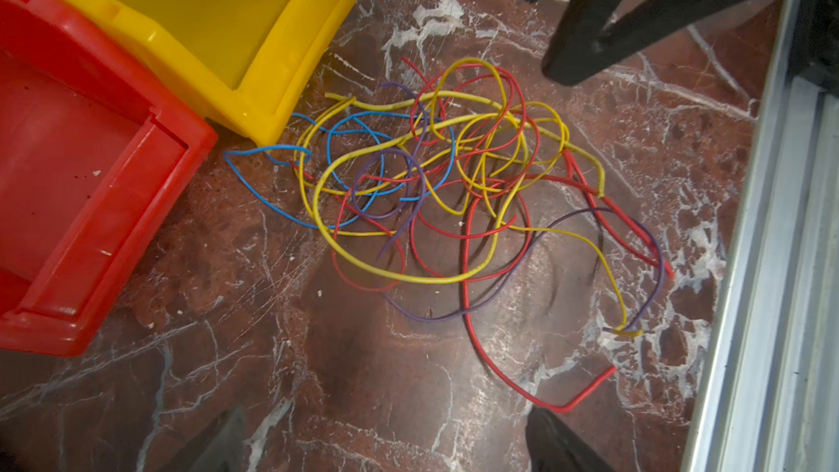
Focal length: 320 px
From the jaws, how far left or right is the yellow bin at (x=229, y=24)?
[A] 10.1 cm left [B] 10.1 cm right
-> A
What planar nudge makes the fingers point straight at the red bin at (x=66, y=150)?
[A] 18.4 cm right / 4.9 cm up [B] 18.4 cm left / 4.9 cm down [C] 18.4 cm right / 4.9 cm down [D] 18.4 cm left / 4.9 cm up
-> D
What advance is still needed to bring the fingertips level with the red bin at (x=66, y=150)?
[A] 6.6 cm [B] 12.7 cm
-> B
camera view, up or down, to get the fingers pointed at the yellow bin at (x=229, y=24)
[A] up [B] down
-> A
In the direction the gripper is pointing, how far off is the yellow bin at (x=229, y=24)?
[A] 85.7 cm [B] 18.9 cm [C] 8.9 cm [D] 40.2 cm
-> B
